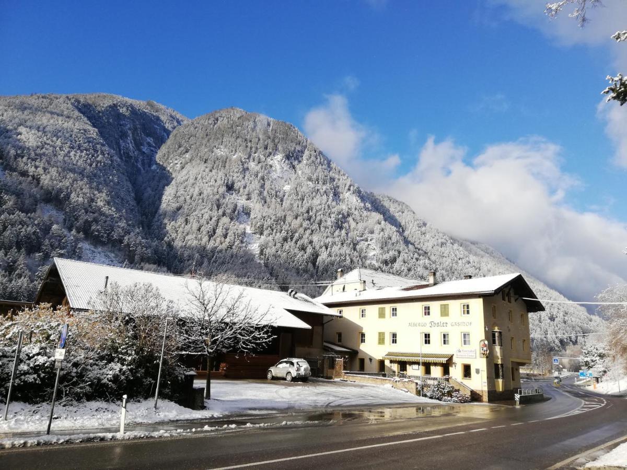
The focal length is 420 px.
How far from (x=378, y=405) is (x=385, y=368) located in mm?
20477

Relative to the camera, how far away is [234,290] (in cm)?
3897

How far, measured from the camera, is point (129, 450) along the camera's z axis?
9.47m

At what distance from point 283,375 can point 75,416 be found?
20.4 metres

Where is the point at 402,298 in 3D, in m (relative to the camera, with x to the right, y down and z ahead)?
(9.30, 6.67, 43.62)

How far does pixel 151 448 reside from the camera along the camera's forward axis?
9.77m

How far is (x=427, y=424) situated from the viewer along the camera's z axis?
54.7 ft

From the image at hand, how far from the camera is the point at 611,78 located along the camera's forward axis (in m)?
7.68

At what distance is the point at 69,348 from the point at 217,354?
19.3 m

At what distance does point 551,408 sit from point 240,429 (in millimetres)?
26747

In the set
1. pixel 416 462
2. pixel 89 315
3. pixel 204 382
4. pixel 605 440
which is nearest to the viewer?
pixel 416 462

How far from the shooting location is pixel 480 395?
117ft

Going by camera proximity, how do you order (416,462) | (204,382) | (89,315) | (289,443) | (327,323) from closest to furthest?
(416,462), (289,443), (89,315), (204,382), (327,323)

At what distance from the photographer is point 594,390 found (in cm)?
7019

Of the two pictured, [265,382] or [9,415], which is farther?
[265,382]

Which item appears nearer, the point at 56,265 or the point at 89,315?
the point at 89,315

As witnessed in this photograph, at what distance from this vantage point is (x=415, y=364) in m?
41.5

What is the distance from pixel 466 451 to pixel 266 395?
14876mm

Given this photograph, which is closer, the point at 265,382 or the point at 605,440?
the point at 605,440

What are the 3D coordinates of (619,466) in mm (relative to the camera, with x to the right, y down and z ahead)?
(6448, 4876, 8742)

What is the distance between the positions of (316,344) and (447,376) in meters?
13.0

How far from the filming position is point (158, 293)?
2072cm

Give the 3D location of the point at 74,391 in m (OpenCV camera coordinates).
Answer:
(-8.20, 5.40, 14.29)
